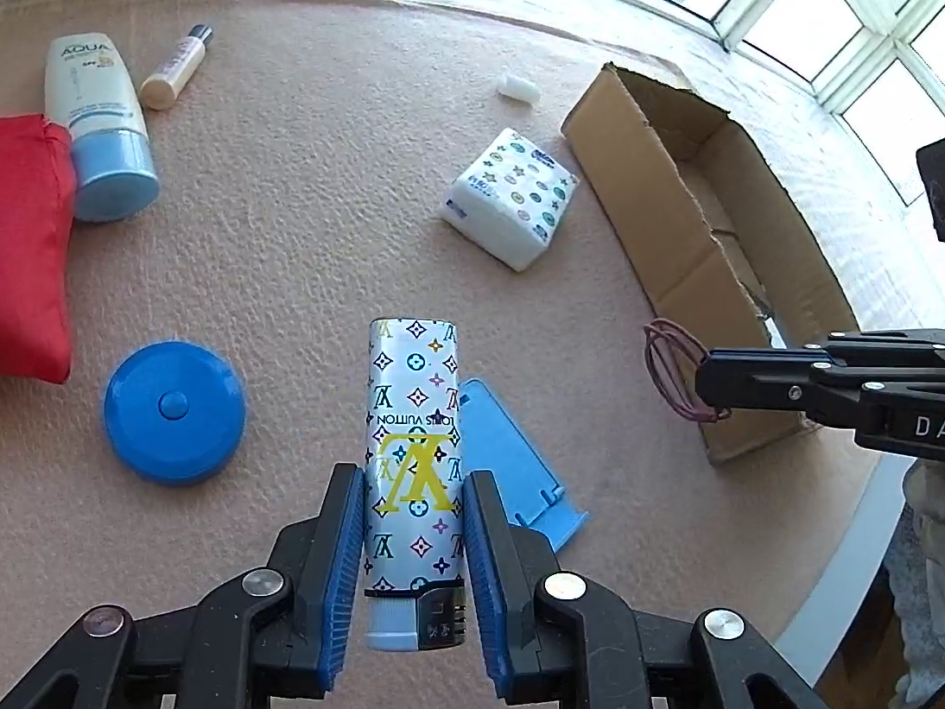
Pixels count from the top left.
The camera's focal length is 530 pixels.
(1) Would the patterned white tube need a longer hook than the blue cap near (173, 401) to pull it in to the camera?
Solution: no
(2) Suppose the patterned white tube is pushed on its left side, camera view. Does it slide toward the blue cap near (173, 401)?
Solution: no
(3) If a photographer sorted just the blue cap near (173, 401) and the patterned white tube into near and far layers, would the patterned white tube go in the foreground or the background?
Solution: the foreground
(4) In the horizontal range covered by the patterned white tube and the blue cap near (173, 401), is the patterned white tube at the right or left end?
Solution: right
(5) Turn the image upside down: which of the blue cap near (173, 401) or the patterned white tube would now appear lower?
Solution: the blue cap
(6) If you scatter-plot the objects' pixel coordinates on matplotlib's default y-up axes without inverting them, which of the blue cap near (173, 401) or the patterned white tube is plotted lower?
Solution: the blue cap
